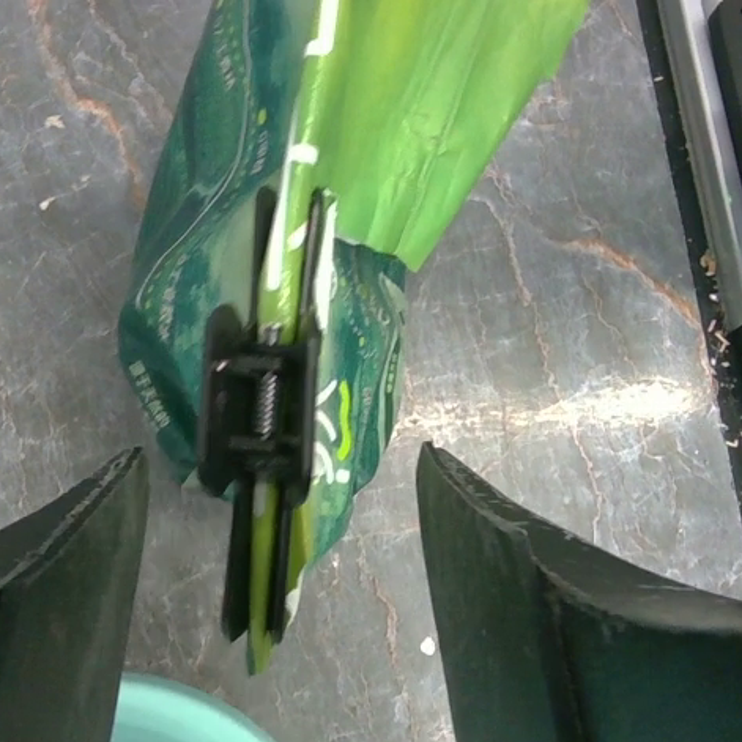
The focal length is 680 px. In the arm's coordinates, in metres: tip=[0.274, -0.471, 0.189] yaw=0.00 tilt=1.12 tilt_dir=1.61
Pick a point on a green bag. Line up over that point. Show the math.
Green bag: pixel (353, 98)
Going straight down, the gripper lands at: (284, 464)
Gap right in the picture ~ 0.017 m
Gap up in the picture ~ 0.088 m
Picture right, in the arm's axes = (cos(yaw), sin(yaw)) = (cos(0.00), sin(0.00)) = (1.000, 0.000)
Picture up, in the arm's axes = (-sin(yaw), cos(yaw)) = (0.000, 1.000)
Move = gap right * picture right + gap up * picture up = 0.017 * (1.000, 0.000) + 0.088 * (0.000, 1.000) = (0.017, 0.088) m
Goal = tip + move = (0.274, -0.471) + (0.017, 0.088) = (0.291, -0.383) m
Distance to move = sqrt(0.017**2 + 0.088**2) = 0.090 m
Lined up before the move (within 0.02 m)? 0.090 >= 0.02, so no
